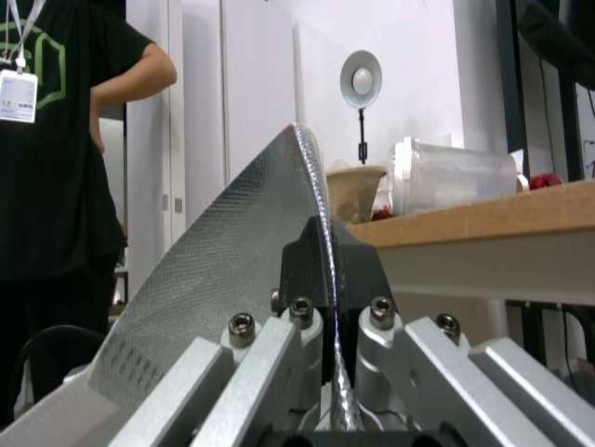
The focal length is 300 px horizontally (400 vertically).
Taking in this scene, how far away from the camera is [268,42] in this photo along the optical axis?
161.9 cm

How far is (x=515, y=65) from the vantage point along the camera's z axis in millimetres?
879

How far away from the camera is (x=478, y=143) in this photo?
92.9 cm

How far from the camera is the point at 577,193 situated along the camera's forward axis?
171mm

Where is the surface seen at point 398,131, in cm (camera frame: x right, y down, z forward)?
(37.1, -26.4, 109.9)

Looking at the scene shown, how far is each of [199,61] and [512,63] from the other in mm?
1288

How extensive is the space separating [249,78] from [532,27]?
117.4 cm

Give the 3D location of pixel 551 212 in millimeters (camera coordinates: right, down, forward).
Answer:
(156, -8, 182)

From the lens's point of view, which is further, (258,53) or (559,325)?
(258,53)

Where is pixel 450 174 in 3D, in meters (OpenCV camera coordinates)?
(0.187, -0.049, 0.367)

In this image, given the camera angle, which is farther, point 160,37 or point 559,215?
point 160,37

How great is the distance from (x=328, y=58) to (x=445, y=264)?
4.200 feet

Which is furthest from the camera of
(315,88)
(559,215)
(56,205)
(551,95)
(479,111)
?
(315,88)

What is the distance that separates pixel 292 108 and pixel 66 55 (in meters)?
1.064

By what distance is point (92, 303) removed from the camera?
0.827m

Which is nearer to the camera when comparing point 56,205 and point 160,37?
point 56,205

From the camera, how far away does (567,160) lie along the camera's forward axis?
1.139 meters

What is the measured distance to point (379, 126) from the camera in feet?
3.868

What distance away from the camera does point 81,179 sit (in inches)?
31.53

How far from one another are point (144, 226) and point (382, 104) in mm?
1040

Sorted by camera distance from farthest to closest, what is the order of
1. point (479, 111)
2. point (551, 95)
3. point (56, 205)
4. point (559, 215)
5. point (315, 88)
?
point (315, 88) → point (551, 95) → point (479, 111) → point (56, 205) → point (559, 215)

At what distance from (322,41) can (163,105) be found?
0.799 meters

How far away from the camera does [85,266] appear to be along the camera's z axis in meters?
0.780
